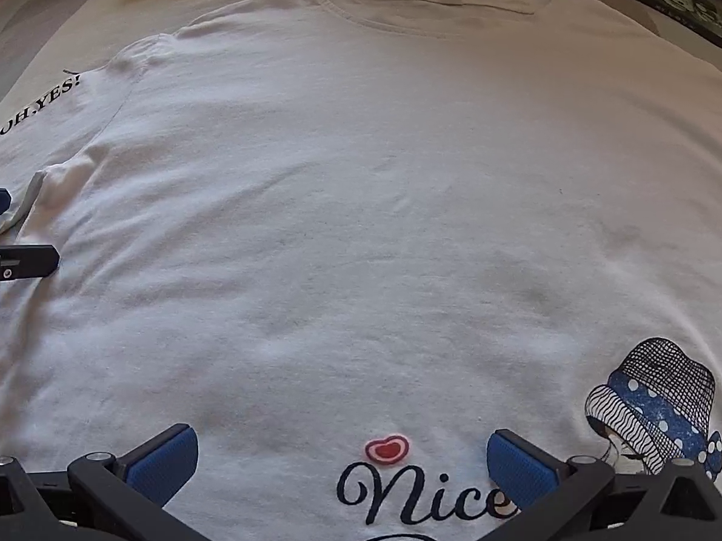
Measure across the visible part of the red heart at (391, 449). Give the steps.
Real span ≈ 1.6 cm
Edges: (366, 456), (409, 445)
Span in pixels = √((409 - 366)² + (456 - 445)²) = 44 px
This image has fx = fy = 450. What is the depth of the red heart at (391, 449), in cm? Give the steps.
Distance = focal length · real span / span in pixels = 450 · 1.6 / 44 = 16.4 cm
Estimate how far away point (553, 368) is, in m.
0.15
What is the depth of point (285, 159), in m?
0.21
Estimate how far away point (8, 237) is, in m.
0.23
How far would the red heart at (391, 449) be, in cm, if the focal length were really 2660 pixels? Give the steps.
Distance = focal length · real span / span in pixels = 2660 · 1.6 / 44 = 96.7 cm
